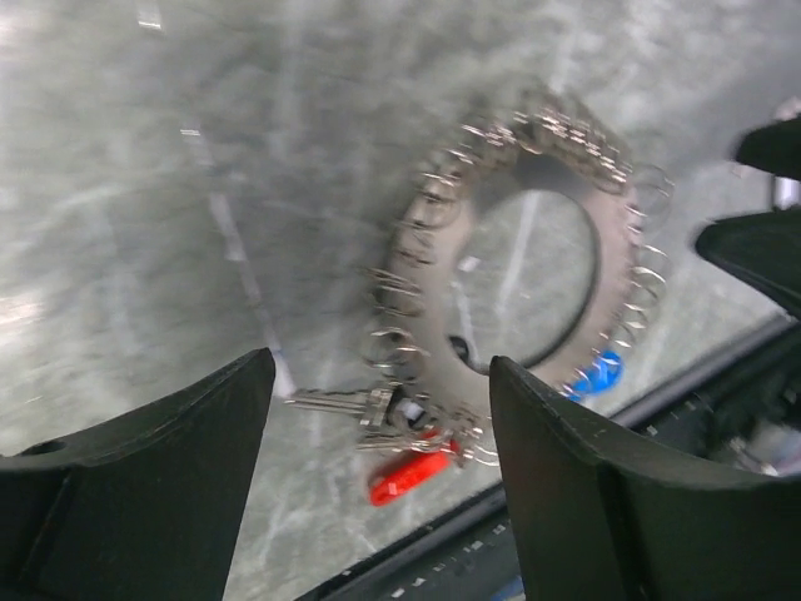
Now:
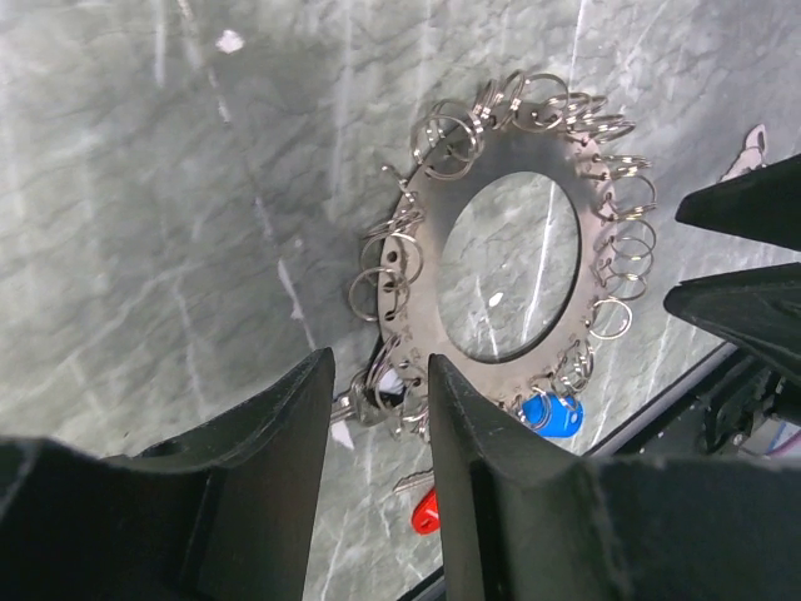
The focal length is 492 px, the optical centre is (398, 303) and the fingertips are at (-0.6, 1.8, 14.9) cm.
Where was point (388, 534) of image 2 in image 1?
[337, 501]
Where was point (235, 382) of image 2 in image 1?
[166, 323]
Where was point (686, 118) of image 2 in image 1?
[711, 84]
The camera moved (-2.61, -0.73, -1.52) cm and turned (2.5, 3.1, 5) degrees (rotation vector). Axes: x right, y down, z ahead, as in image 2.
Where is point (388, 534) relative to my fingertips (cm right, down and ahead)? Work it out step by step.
Same point in image 1: (337, 501)
Lens distortion: small
Without the rotation = (337, 501) rotated by (-2.5, -3.1, -5) degrees = (327, 534)
Disparity in x = 327 - 388 = -61 px
Pixels from centre = 327 - 398 = -71 px
Depth = (focal length · move right - pixels from centre · move ahead) / disparity = (492 · (-2.61) - (-71) · (-1.52)) / (-61) = (-1284.12 - 107.92) / (-61) = -1392.04 / (-61) = 22.8 cm
Right of the camera = (x - centre x) · depth / focal length = (388 - 398) · 22.8 / 492 = -0.5 cm
Down from the camera = (y - centre y) · depth / focal length = (534 - 303) · 22.8 / 492 = 10.7 cm
Offset = (right, down, depth) - fingertips = (-0.5, 10.7, 22.8) - (-0.6, 1.8, 14.9) = (0.1, 8.9, 7.9) cm
Between the fingers? no
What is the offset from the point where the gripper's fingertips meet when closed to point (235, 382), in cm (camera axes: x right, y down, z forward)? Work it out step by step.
Same point in image 1: (166, 323)
Lens distortion: small
Without the rotation = (166, 323) rotated by (-2.5, -3.1, -5) degrees = (135, 367)
Disparity in x = 135 - 235 = -100 px
Pixels from centre = 135 - 398 = -263 px
Depth = (focal length · move right - pixels from centre · move ahead) / disparity = (492 · (-2.61) - (-263) · (-1.52)) / (-100) = (-1284.12 - 399.76) / (-100) = -1683.88 / (-100) = 16.8 cm
Right of the camera = (x - centre x) · depth / focal length = (235 - 398) · 16.8 / 492 = -5.6 cm
Down from the camera = (y - centre y) · depth / focal length = (382 - 303) · 16.8 / 492 = 2.7 cm
Offset = (right, down, depth) - fingertips = (-5.6, 2.7, 16.8) - (-0.6, 1.8, 14.9) = (-5.0, 0.9, 1.9) cm
Between the fingers? no
